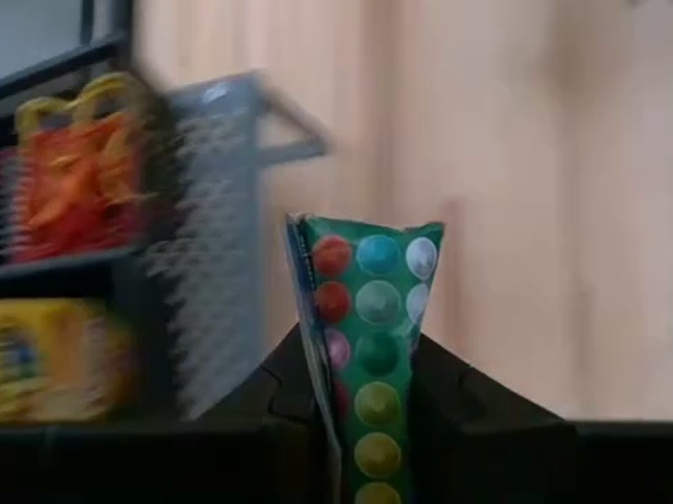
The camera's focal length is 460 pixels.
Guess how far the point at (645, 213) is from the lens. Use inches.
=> 12.2 in
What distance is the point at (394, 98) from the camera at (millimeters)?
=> 370 mm
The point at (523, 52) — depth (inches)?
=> 13.4 in
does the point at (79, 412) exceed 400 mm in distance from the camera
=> no
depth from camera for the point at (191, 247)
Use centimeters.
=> 26.1 cm
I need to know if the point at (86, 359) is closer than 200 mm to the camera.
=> no
